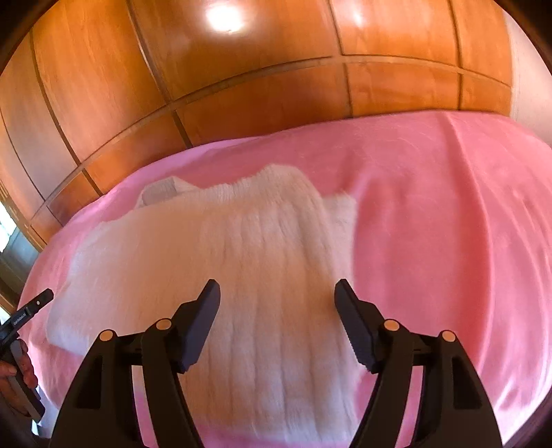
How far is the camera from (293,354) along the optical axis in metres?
0.120

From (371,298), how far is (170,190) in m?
0.275

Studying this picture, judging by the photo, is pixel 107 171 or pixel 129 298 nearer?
pixel 129 298

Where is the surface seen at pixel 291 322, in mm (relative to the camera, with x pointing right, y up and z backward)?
(11, -61, -133)

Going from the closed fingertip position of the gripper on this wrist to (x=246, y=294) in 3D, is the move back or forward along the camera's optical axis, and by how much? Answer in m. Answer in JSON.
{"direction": "forward", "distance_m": 0.023}

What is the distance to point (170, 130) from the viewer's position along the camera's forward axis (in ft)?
1.361

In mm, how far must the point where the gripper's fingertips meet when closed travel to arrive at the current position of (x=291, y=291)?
22

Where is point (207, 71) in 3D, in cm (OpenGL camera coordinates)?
(-13.9, 32.8, -33.1)

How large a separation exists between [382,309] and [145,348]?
15.3cm

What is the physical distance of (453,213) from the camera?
170 millimetres

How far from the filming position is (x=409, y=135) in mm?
291

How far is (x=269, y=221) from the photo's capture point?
19.2cm

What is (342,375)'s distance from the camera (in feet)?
0.345

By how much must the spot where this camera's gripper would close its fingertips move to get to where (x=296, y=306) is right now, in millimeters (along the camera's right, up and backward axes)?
(14, -15, -10)

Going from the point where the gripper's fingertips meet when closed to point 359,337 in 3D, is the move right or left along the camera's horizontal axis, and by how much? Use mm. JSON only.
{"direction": "right", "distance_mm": 37}

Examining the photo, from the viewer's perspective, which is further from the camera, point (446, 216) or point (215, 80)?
point (215, 80)

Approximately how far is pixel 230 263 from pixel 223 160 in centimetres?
25.9

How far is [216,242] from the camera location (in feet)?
0.627

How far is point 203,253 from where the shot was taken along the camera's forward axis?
187 millimetres

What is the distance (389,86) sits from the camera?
14.26 inches

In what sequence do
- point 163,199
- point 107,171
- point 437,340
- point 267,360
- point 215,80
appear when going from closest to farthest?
point 437,340
point 267,360
point 163,199
point 215,80
point 107,171

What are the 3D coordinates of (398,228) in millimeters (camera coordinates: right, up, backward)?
(118, 2, -181)

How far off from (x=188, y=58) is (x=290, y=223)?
16.14 inches

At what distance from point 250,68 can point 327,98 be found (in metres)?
0.178

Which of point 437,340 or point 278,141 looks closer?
point 437,340

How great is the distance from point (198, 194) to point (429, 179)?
0.955 ft

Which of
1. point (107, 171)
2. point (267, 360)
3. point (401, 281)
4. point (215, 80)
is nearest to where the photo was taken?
point (267, 360)
